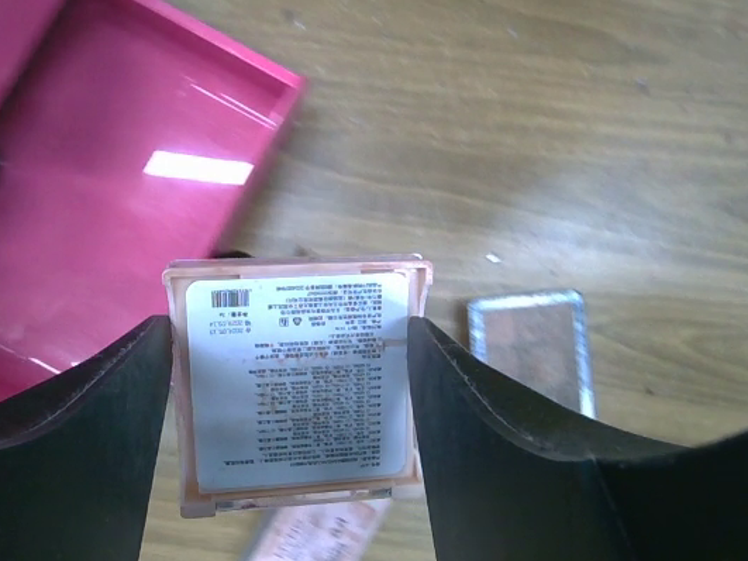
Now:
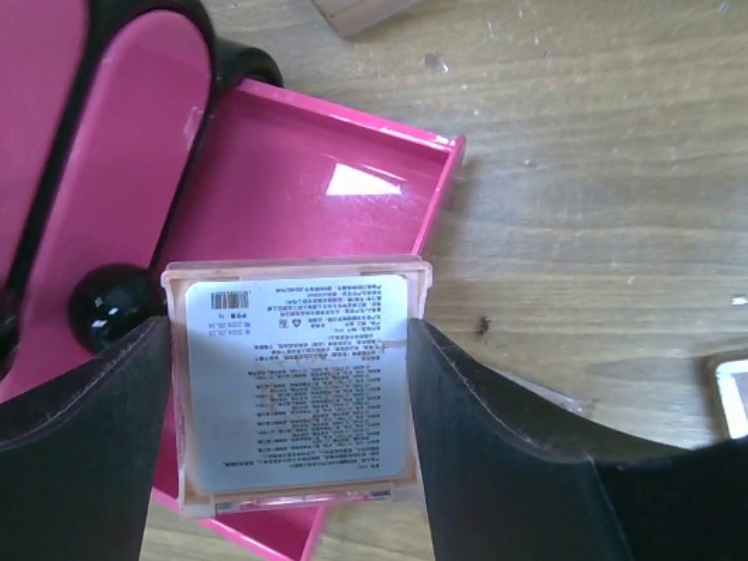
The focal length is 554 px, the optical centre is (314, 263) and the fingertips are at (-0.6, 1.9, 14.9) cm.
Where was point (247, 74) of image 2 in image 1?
out of view
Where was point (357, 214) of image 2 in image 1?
[199, 135]
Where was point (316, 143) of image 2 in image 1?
[171, 59]
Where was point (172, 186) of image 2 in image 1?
[18, 51]
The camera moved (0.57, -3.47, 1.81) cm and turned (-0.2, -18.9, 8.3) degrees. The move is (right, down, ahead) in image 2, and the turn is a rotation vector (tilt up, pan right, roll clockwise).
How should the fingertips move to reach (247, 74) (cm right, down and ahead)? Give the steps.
Match in image 1: out of view, so can't triangulate
Depth by eye: about 20.8 cm
Right of the camera = (x - centre x) * depth / focal length = (247 - 314) * 20.8 / 554 = -2.5 cm
Down from the camera = (y - centre y) * depth / focal length = (74 - 263) * 20.8 / 554 = -7.1 cm
From the fingertips = (right, down, depth) - fingertips = (-2.5, -7.1, 20.8) - (-0.6, 1.9, 14.9) = (-1.9, -9.0, 5.9) cm
Would the fingertips close on that exact spot? no
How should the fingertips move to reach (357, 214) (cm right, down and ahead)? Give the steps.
Match in image 1: (199, 135)
Lens distortion: small
With the camera's turn undone = (199, 135) rotated by (0.2, 18.9, -8.3) degrees = (366, 140)
Shift in y = 140 - 214 = -74 px
Pixels from centre = 140 - 263 = -123 px
Depth = (focal length * move down - pixels from centre * move ahead) / shift = (554 * (-3.47) - (-123) * 1.81) / (-74) = (-1922.38 - (-222.63)) / (-74) = -1699.75 / (-74) = 23.0 cm
Right of the camera = (x - centre x) * depth / focal length = (357 - 314) * 23.0 / 554 = 1.8 cm
Down from the camera = (y - centre y) * depth / focal length = (214 - 263) * 23.0 / 554 = -2.0 cm
From the fingertips = (right, down, depth) - fingertips = (1.8, -2.0, 23.0) - (-0.6, 1.9, 14.9) = (2.4, -3.9, 8.1) cm
Would the fingertips close on that exact spot? no
